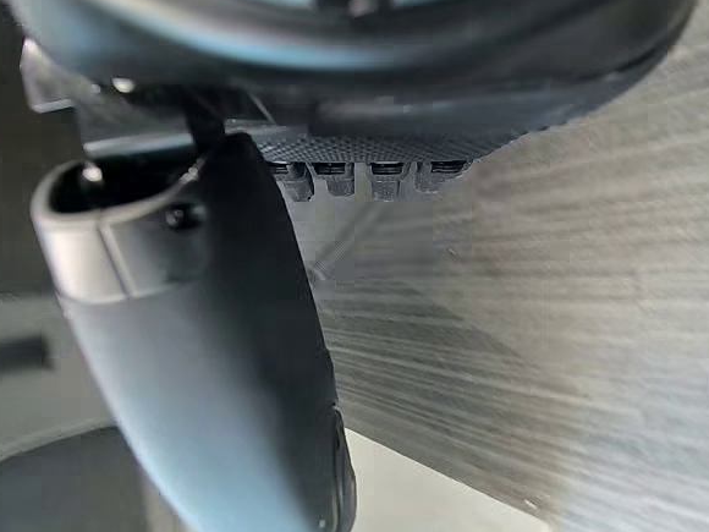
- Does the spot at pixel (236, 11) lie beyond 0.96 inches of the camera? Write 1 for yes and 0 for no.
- 1
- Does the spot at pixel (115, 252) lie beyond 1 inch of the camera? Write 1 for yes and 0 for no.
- 1
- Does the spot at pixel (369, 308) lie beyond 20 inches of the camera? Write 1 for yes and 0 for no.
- 1
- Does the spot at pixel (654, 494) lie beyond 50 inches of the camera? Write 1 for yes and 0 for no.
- 0
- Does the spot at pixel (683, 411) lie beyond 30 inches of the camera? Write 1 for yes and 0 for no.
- 0
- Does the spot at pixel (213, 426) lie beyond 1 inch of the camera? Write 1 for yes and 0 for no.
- 1
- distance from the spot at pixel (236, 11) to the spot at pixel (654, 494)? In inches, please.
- Roughly 30.7 inches in a straight line.
